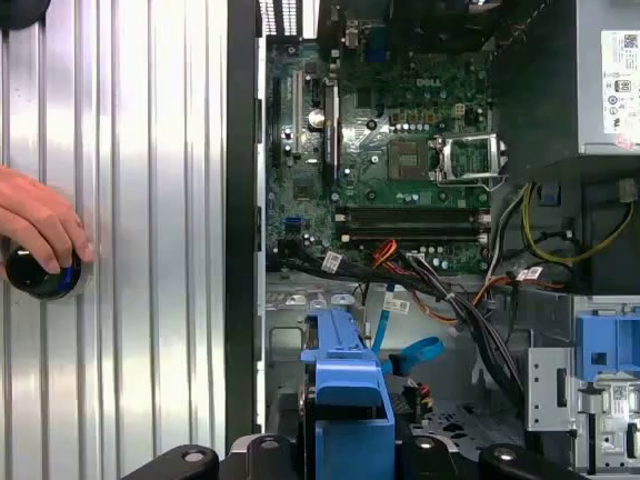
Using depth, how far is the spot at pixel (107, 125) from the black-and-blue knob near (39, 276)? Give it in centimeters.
17.4cm

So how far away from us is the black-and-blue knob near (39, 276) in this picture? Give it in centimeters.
41.8cm

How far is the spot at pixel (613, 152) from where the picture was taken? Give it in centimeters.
33.2cm

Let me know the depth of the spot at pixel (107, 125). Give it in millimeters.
472mm

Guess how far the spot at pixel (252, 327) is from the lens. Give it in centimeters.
30.2cm

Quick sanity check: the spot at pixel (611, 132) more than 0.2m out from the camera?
yep

